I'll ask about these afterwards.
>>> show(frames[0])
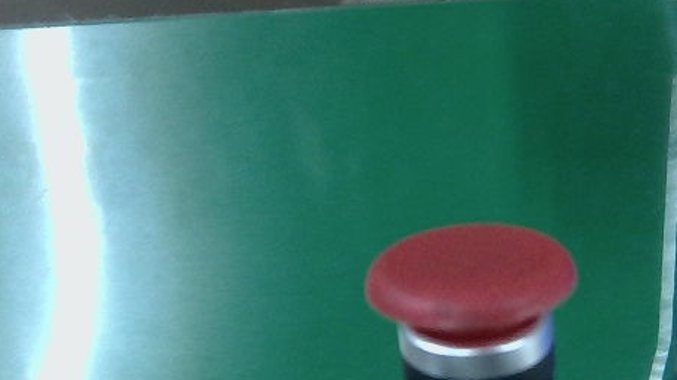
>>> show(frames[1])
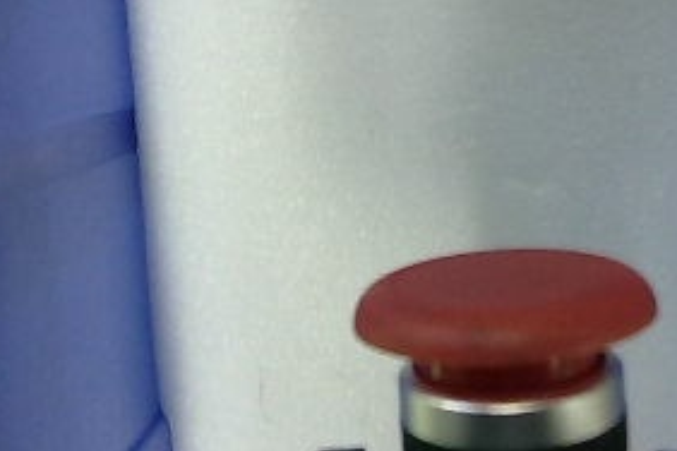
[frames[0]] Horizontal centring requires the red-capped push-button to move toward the left.
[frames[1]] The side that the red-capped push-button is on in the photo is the right.
